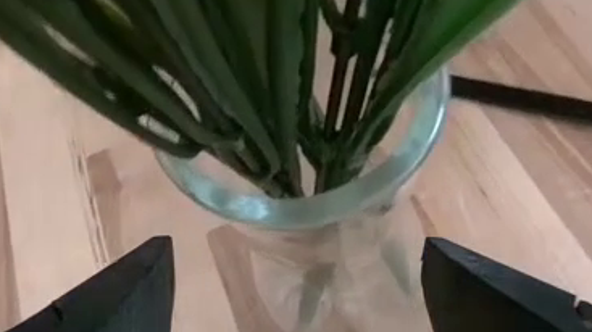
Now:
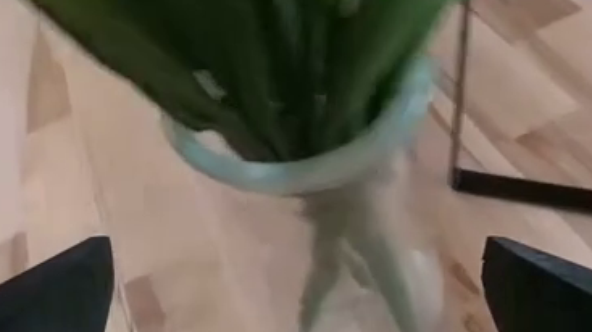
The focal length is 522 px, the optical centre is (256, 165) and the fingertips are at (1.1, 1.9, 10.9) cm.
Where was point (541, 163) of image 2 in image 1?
[473, 62]
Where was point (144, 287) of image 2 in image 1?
[103, 159]
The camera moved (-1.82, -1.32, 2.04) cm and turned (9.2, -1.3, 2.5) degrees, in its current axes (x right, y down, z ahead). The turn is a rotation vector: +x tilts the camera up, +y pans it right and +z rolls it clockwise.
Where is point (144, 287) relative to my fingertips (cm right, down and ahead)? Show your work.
Same point in image 1: (103, 159)
Lens distortion: small
Corrected for the turn = (103, 159) rotated by (-9.2, 1.3, -2.5) degrees = (116, 250)
Disparity in y = 250 - 287 = -37 px
Pixels from centre = 250 - 165 = 85 px
Depth = (focal length * move down - pixels from centre * move ahead) / disparity = (522 * (-1.32) - 85 * 2.04) / (-37) = (-689.04 - 173.4) / (-37) = -862.44 / (-37) = 23.3 cm
Right of the camera = (x - centre x) * depth / focal length = (144 - 256) * 23.3 / 522 = -5.0 cm
Down from the camera = (y - centre y) * depth / focal length = (287 - 165) * 23.3 / 522 = 5.4 cm
Offset = (right, down, depth) - fingertips = (-5.0, 5.4, 23.3) - (1.1, 1.9, 10.9) = (-6.1, 3.5, 12.4) cm
If I closed now, would that point be between the fingertips? no
